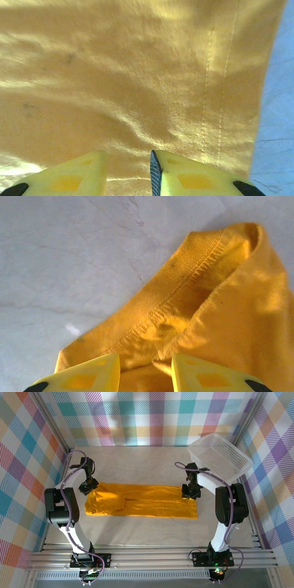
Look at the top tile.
Is the double-stitched hem at (217, 88) less than 2.5 centimetres away from the gripper tips or not? Return a boolean.
=> false
